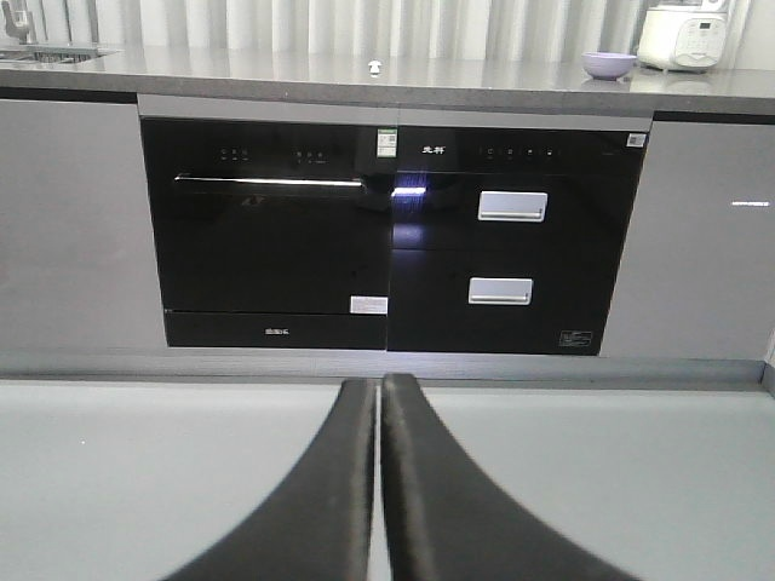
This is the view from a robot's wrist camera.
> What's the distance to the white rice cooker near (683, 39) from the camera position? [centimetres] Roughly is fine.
171 centimetres
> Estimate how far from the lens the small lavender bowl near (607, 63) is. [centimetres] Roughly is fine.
151 centimetres
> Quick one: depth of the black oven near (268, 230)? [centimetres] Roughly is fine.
149 centimetres
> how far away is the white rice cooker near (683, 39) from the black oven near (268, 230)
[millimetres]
1276 millimetres
